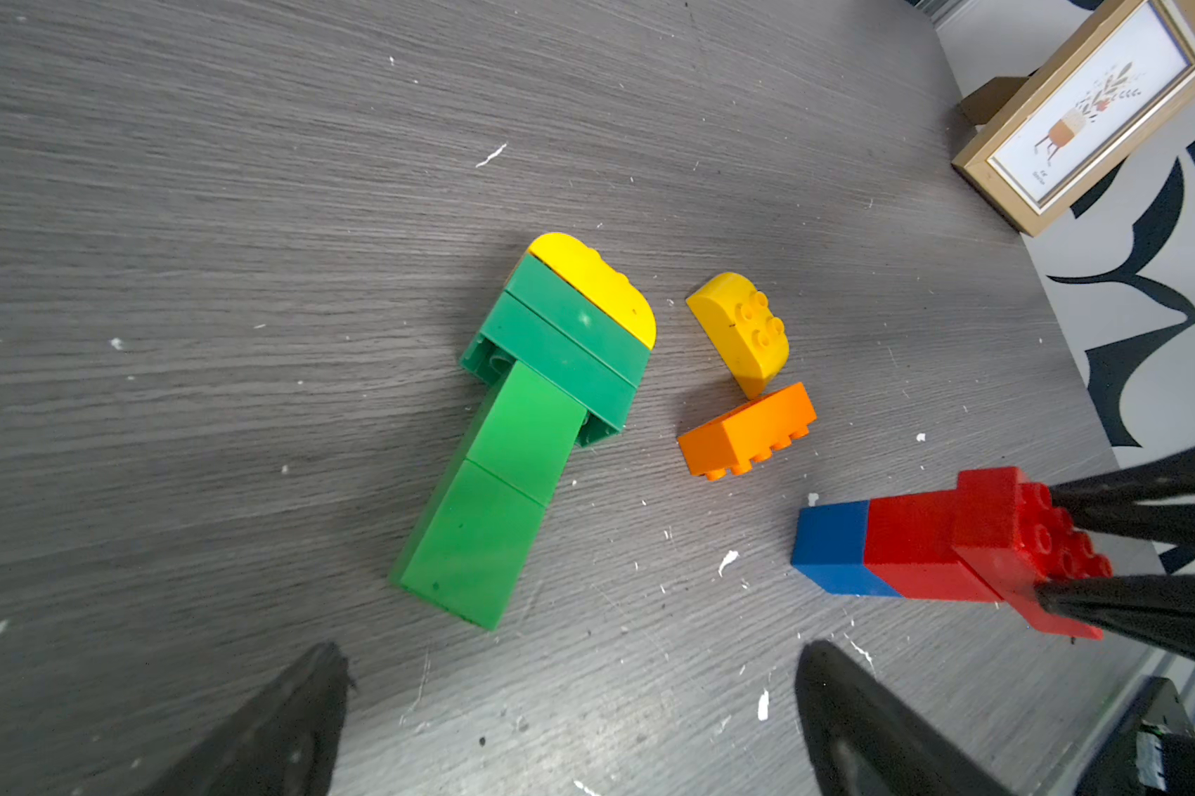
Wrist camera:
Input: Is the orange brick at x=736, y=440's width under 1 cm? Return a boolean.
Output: False
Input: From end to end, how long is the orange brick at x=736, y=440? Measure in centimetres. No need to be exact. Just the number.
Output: 7
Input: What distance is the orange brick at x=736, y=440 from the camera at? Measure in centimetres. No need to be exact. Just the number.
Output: 20
